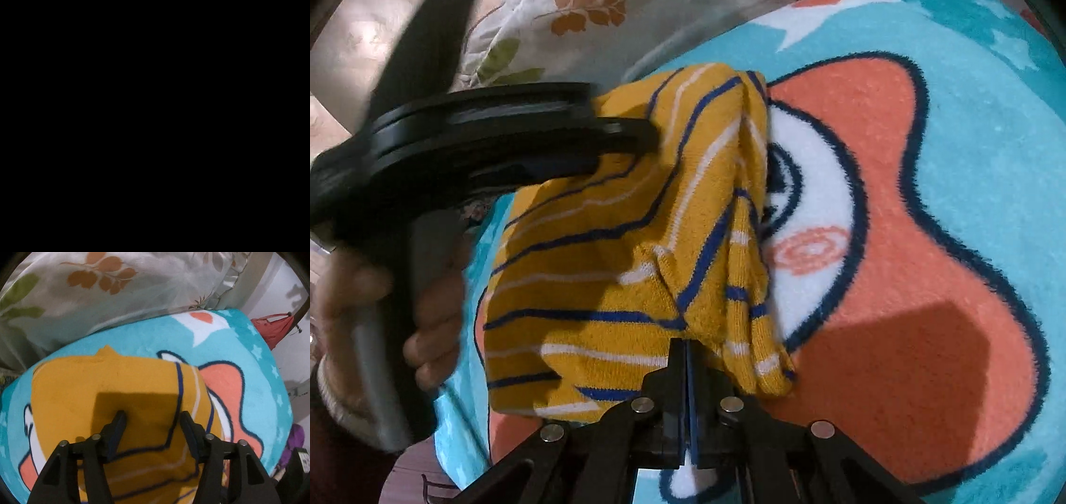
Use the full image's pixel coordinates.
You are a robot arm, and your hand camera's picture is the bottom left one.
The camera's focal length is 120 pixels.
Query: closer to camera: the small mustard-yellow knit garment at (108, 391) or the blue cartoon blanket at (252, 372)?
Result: That's the small mustard-yellow knit garment.
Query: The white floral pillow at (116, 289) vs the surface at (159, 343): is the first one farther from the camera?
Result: no
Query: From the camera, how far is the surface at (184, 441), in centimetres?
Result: Its depth is about 10.1 cm.
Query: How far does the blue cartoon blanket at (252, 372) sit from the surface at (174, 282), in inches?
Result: About 9.4 in apart.
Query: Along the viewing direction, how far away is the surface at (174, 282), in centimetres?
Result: Close to 13.6 cm.
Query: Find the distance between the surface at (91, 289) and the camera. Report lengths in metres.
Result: 0.101 m, roughly.
